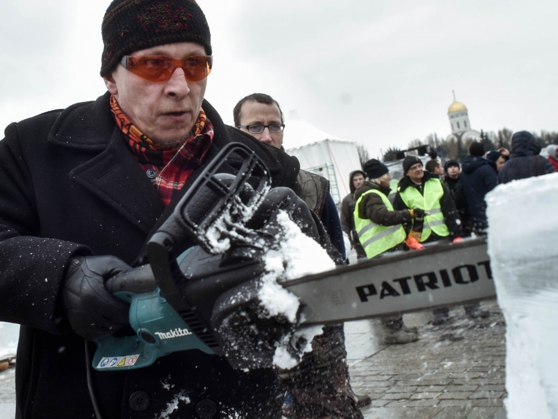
(1) Give me the range from the camera to the black glove near x=94, y=297. Answer in metres. No need to be exact.
Solution: 1.2 meters
(2) I'm trying to figure out if the knit beanie hat near x=150, y=21 or the point at x=518, y=204 is closer to the camera. Which?
Solution: the point at x=518, y=204
(3) Which sits further from the lens, the point at x=533, y=316 or the eyeglasses near x=168, y=67?
Solution: the eyeglasses near x=168, y=67
(4) Does the patterned scarf near x=165, y=158 or the point at x=327, y=363 sit farther from the camera?
Solution: the point at x=327, y=363
(5) Depth estimate for the point at x=138, y=89, please. Answer in metres. No need to be exact.
Solution: 1.4 meters
(6) distance from the knit beanie hat near x=150, y=21 to the point at x=518, y=204? Answer in metres. No need to be exact.
Solution: 0.8 meters
